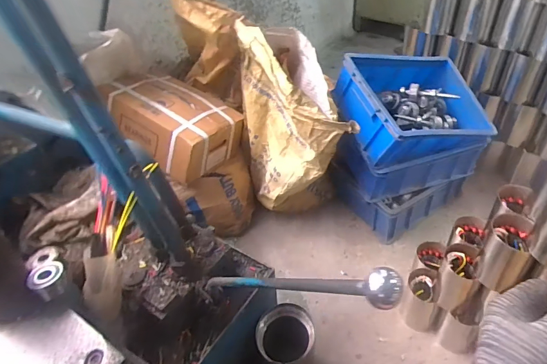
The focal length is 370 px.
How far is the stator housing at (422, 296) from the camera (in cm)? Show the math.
Opposite edges: (427, 268), (415, 330)
Actual size ≈ 15.8 cm
Size in the image = √((427 - 415)² + (330 - 268)²) = 63 px
Distance from the camera = focal length · actual size / size in the image = 370 · 15.8 / 63 = 92.8 cm
